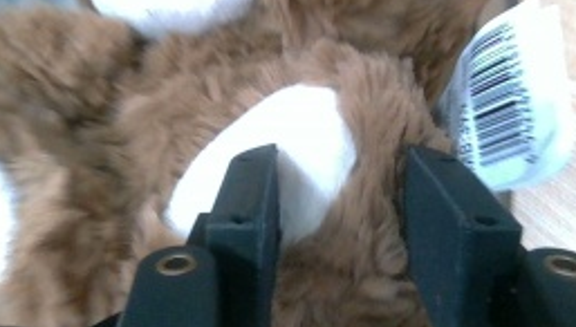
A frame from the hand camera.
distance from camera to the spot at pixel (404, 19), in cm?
13.4 cm.
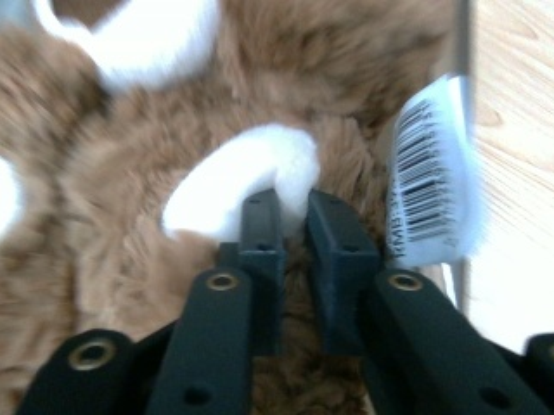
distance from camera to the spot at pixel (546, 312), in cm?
20.2 cm.
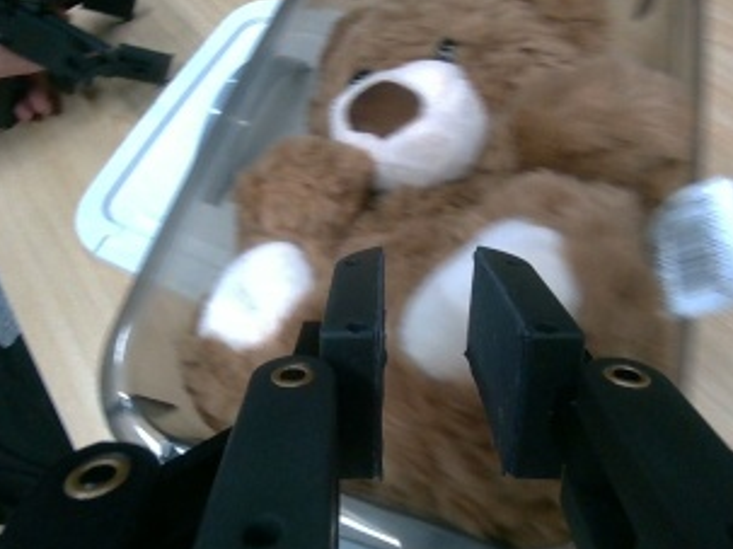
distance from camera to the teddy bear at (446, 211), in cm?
19.1 cm.
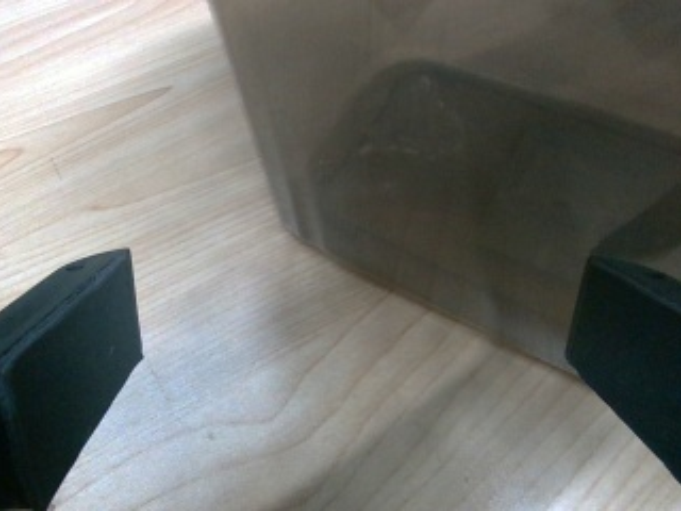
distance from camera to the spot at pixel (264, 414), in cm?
14.3 cm.
